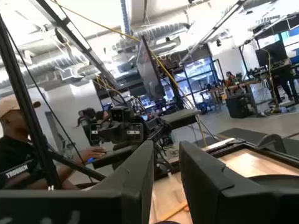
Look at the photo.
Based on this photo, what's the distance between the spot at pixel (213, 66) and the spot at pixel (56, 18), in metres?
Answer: 4.175 m
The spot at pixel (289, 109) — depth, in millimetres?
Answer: 3937 mm
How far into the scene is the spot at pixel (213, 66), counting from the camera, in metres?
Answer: 5.272 m
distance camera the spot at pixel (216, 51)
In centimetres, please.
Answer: 530.5 cm
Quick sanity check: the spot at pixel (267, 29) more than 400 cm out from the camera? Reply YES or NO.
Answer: YES
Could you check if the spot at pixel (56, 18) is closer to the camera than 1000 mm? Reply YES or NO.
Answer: NO
